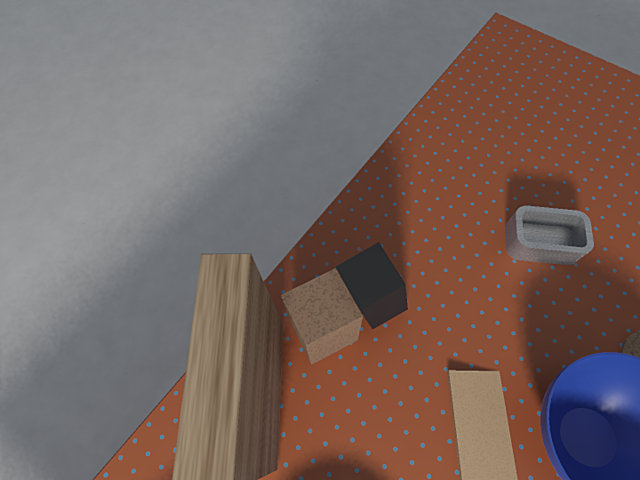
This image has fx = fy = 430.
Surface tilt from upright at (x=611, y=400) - 43 degrees
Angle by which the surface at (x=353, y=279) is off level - 11 degrees
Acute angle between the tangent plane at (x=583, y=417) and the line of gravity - 90 degrees
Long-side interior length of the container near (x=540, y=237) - 3 inches
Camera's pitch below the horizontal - 65 degrees
